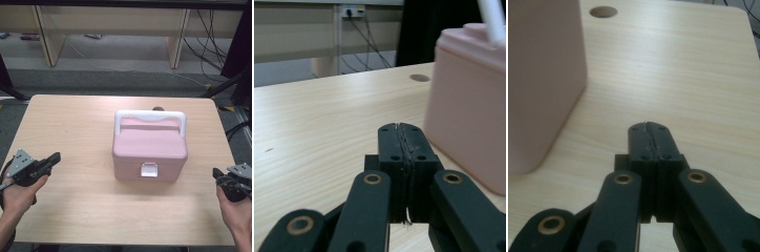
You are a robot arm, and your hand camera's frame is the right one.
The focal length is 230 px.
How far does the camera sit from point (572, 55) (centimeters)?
approximately 21.3 cm
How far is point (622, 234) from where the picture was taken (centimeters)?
approximately 4.9 cm
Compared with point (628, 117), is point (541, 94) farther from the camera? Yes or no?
no
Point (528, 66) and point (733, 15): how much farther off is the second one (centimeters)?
approximately 25.9 cm
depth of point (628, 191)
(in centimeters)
approximately 6.5 cm
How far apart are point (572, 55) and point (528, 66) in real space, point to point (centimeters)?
approximately 6.9 cm
